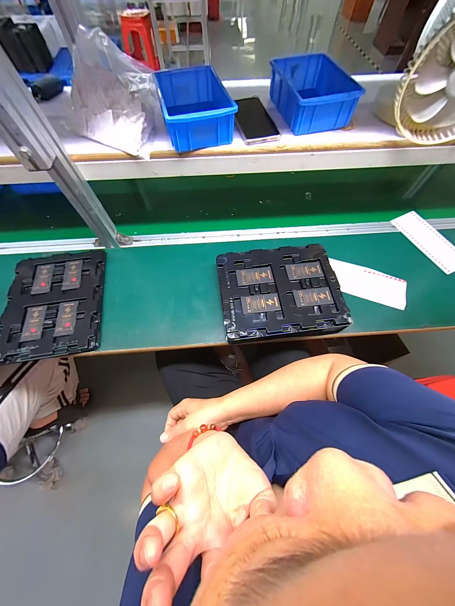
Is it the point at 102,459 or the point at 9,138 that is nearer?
the point at 9,138

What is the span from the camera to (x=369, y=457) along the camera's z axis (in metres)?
0.203

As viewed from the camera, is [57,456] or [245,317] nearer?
[245,317]

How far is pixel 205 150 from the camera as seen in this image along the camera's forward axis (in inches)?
18.10

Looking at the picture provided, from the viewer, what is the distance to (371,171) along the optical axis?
0.656 metres

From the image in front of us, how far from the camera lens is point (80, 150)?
17.89 inches

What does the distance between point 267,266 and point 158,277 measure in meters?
0.293

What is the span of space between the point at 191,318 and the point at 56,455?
3.265 ft

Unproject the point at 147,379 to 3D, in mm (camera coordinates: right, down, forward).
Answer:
(-432, 414, 1203)

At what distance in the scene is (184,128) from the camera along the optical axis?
412mm

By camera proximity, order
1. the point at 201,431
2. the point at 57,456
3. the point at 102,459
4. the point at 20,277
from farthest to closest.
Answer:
the point at 102,459
the point at 57,456
the point at 20,277
the point at 201,431

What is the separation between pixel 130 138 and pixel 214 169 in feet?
0.568

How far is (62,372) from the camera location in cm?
80.3

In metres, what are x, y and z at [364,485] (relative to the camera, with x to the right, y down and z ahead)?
(0.049, 0.066, 0.080)

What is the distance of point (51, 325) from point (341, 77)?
0.846m

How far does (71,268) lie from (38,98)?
1.333ft

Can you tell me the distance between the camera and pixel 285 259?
55.8 centimetres

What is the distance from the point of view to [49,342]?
49.7 centimetres

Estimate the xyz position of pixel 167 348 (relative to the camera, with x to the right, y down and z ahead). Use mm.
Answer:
(-138, 105, 514)

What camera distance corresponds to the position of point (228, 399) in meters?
0.388

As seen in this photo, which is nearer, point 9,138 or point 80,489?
point 9,138

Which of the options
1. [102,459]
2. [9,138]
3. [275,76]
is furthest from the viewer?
[102,459]

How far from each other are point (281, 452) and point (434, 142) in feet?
2.148
